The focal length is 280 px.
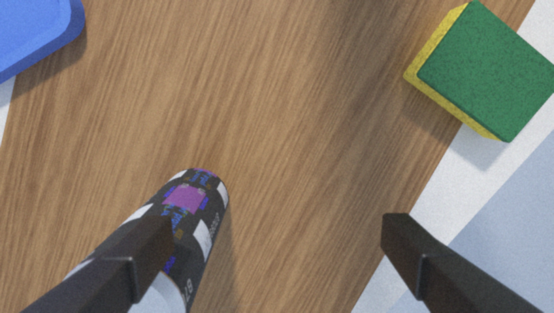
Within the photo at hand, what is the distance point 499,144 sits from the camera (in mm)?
238

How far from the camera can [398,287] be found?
270 mm

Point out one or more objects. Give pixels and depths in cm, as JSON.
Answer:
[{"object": "sponge", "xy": [483, 72], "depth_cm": 19.6}, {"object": "can", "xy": [193, 235], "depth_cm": 14.7}]

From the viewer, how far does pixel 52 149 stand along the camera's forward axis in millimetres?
229

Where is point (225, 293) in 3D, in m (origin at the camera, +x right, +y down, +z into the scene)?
(-0.049, 0.131, 0.267)

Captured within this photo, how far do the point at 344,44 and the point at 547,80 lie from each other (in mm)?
145

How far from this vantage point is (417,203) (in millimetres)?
249

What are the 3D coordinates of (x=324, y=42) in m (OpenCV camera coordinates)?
(0.036, -0.088, 0.215)

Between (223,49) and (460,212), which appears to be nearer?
(223,49)

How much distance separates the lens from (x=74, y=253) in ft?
0.83

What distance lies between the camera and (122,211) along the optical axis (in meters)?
0.24

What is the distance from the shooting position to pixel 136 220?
0.461 feet

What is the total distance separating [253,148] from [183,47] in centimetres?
9.5

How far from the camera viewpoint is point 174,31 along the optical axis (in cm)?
21.0

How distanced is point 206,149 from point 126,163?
0.226ft

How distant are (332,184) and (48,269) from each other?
269 millimetres

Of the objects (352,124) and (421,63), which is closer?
(421,63)
